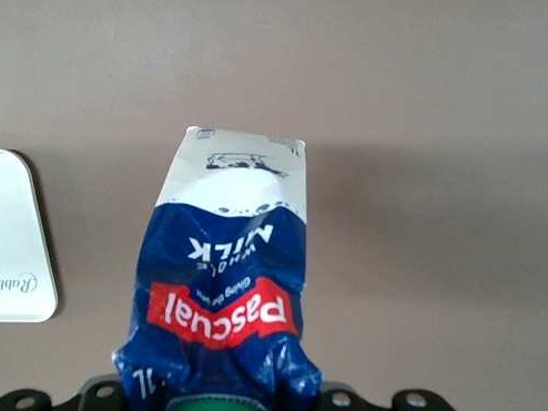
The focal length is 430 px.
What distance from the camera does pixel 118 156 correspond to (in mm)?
466

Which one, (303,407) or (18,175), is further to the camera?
(18,175)

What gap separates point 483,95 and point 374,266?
7.87 inches

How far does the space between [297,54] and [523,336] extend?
383 millimetres

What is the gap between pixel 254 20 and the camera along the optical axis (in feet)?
1.362

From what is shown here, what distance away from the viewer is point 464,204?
0.444 meters

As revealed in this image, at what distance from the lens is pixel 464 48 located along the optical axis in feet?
1.330

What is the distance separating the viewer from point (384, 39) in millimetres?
409

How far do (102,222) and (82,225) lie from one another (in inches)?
1.05

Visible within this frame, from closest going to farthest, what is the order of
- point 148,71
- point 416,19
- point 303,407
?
point 303,407
point 416,19
point 148,71

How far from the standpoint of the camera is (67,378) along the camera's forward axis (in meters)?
0.557

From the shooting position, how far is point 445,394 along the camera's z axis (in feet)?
1.660

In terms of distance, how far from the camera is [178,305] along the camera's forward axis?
12.1cm

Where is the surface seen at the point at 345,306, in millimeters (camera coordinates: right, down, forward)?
(80, 113, 488)

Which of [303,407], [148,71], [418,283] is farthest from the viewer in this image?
[418,283]

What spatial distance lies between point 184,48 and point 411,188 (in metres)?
0.271

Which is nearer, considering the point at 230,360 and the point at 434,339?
the point at 230,360

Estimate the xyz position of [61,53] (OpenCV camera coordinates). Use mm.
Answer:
(-227, -162, 441)

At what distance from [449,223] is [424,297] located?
8.7 cm

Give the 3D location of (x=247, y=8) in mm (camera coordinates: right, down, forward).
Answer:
(-26, -191, 413)

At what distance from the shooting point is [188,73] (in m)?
0.435

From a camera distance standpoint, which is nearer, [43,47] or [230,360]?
[230,360]

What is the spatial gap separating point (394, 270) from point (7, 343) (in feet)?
1.666
